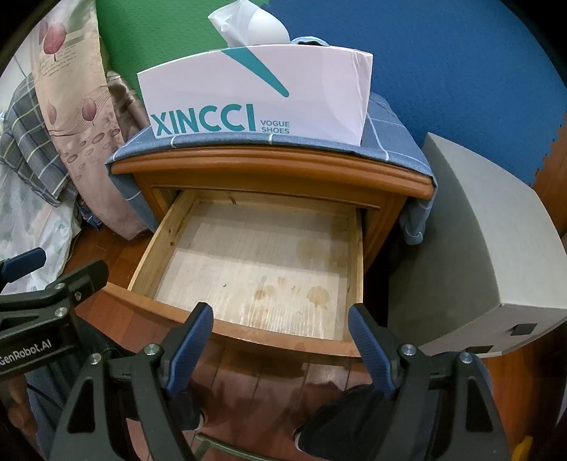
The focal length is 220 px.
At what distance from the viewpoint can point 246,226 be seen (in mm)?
450

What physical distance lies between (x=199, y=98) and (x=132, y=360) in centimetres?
27.1

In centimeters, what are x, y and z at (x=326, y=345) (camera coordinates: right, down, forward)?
(4.7, 10.3, 20.4)

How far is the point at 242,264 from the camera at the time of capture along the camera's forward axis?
399 millimetres

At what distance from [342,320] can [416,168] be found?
0.830 feet

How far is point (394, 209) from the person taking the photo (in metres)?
0.277

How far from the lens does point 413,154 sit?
21.8 centimetres

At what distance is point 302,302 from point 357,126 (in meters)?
0.275

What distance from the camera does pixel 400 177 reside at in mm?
207

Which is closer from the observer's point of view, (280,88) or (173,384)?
(173,384)

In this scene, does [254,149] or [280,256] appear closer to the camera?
[254,149]

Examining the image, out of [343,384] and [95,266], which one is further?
[343,384]

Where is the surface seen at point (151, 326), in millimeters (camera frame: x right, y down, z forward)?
(-410, 259, 569)

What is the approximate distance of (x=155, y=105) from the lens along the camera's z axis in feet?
0.720

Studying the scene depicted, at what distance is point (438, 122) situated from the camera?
418 mm

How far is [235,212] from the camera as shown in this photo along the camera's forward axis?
0.471 metres

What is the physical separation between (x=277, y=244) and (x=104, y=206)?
670 mm

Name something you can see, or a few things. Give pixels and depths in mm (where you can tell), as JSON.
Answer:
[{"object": "grey box", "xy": [478, 248]}, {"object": "white XINCCI paper bag", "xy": [266, 96], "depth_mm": 196}]
